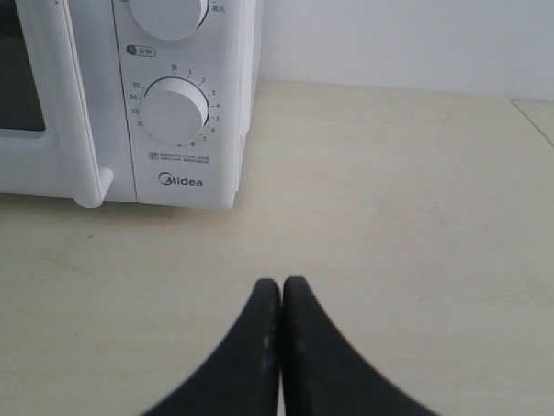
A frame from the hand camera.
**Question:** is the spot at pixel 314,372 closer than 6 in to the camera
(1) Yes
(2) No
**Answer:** 1

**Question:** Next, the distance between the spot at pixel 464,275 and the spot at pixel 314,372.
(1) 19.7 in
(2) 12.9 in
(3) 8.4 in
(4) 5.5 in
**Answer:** 2

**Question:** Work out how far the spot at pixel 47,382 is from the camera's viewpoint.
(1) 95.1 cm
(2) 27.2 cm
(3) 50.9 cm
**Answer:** 2

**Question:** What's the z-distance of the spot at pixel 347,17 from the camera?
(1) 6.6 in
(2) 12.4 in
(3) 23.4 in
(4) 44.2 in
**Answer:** 3

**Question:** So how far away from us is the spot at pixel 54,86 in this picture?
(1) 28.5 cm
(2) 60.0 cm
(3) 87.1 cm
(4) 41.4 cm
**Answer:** 1

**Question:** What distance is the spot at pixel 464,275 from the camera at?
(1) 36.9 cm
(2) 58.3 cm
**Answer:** 1

